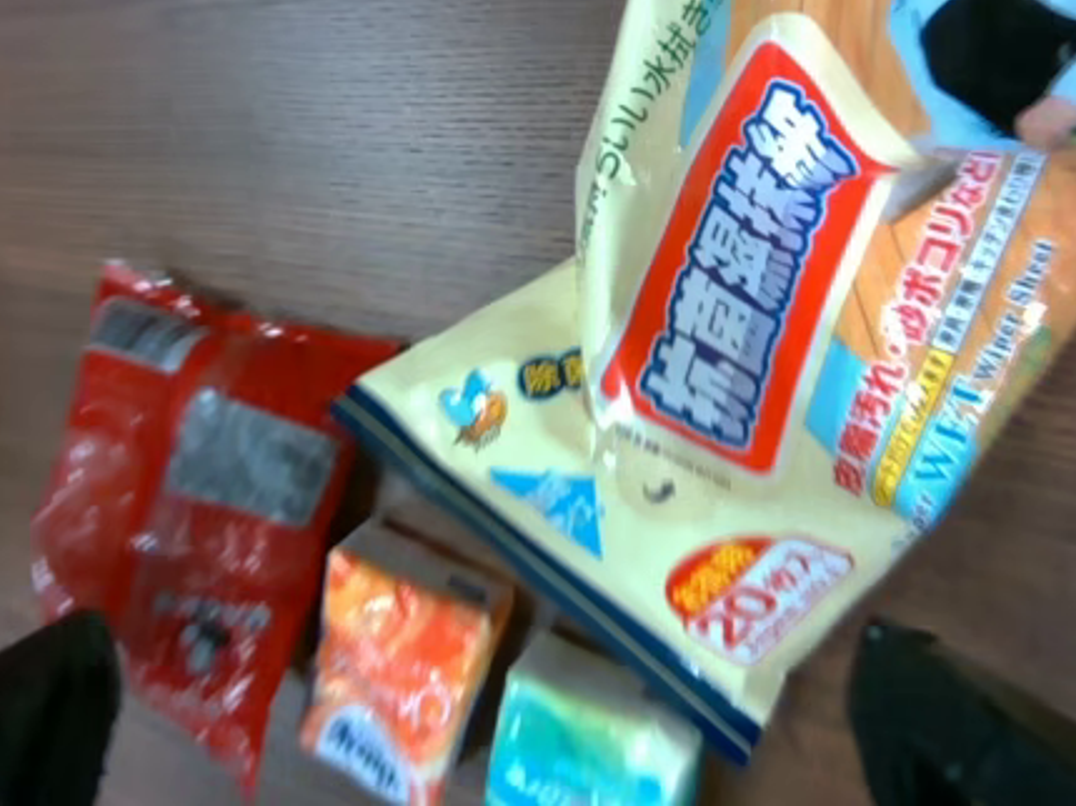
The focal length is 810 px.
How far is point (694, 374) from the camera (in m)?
0.164
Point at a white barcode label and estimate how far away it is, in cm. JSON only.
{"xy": [253, 464], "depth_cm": 23.7}
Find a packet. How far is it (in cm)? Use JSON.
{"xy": [203, 464], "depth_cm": 23.5}
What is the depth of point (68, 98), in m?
0.297
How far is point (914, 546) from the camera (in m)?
0.195
